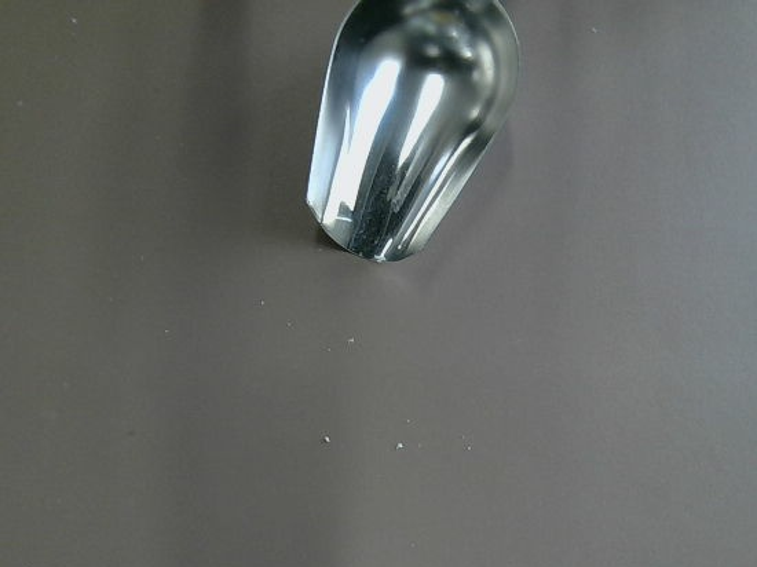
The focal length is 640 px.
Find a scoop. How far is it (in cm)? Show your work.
Position in the image: (414, 124)
Edge pixels: (320, 107), (490, 141)
Size in the image = √((490 - 320)² + (141 - 107)²) = 173 px
Physical size ≈ 9.1 cm
Depth = focal length × physical size / size in the image = 640 × 9.1 / 173 = 33.7 cm
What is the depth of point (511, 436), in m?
0.350
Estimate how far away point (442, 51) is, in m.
0.343
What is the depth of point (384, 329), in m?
0.354
